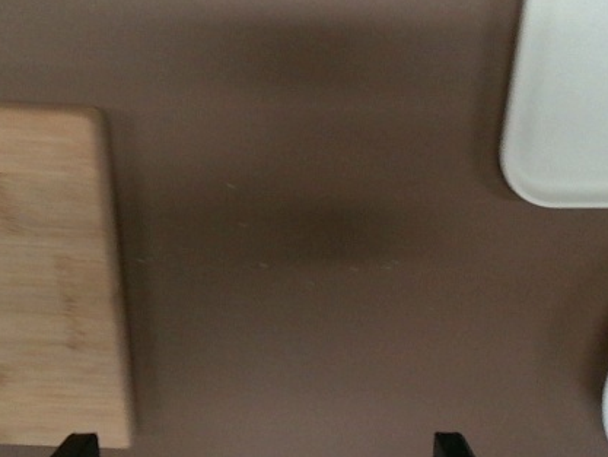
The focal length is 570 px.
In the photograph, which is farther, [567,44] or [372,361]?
[372,361]

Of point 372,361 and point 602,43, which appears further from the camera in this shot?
point 372,361

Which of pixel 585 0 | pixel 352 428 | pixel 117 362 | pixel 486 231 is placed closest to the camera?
pixel 585 0

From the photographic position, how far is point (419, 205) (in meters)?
0.33

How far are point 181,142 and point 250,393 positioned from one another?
180 millimetres

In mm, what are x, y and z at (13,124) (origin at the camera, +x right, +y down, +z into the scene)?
(-150, -53, 290)

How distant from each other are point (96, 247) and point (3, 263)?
0.186 feet

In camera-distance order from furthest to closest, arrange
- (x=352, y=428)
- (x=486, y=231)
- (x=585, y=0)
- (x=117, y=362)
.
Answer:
(x=352, y=428)
(x=117, y=362)
(x=486, y=231)
(x=585, y=0)

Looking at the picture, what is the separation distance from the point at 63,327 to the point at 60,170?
0.10m

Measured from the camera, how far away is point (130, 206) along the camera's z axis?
32.4 cm

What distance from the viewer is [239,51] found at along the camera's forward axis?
0.947 feet

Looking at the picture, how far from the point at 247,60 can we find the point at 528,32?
14.3 centimetres

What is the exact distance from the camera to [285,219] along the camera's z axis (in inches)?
12.98

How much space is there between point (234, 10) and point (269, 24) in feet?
0.06

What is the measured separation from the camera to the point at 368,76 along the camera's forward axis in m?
0.29

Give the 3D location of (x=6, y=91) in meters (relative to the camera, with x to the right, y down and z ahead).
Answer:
(-0.156, -0.072, 0.295)

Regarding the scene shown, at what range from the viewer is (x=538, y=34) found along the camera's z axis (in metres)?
0.28

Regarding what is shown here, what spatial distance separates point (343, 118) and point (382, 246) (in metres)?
0.08

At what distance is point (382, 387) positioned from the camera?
0.39 metres

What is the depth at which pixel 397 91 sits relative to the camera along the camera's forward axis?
0.30 metres

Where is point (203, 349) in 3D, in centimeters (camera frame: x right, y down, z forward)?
(-6.6, 7.9, 36.9)

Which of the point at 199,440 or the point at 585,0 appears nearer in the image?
the point at 585,0

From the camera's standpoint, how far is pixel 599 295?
35.6cm
